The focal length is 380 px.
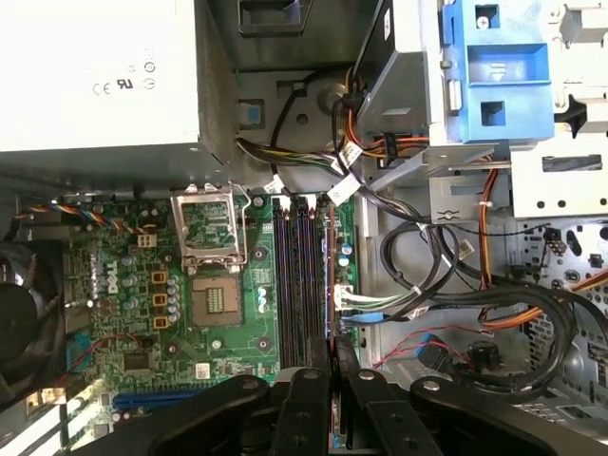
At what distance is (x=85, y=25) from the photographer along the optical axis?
0.555 feet

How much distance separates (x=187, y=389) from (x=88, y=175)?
0.615 ft

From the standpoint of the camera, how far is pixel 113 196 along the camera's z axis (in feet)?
1.036

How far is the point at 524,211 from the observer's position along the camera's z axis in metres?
0.172

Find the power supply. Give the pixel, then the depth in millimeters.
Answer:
[96, 77], 169 millimeters

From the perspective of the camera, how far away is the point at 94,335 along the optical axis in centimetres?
30.8

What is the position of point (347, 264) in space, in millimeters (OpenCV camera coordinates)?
(35, 27, 308)

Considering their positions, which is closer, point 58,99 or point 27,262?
point 58,99

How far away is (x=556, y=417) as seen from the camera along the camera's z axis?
0.714 ft

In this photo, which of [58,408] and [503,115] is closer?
[503,115]

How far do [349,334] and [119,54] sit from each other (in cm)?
25.5

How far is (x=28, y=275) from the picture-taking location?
228 millimetres

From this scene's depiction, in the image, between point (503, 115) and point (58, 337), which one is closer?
point (503, 115)

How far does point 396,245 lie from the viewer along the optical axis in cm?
33.3

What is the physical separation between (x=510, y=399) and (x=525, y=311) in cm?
6.9

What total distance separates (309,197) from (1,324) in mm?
212

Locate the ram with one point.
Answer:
(330,275)

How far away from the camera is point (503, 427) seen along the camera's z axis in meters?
0.086

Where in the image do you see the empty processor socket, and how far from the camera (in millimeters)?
(211, 306), 311 millimeters

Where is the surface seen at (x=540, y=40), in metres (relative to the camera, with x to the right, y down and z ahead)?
(0.105, -0.085, 0.165)
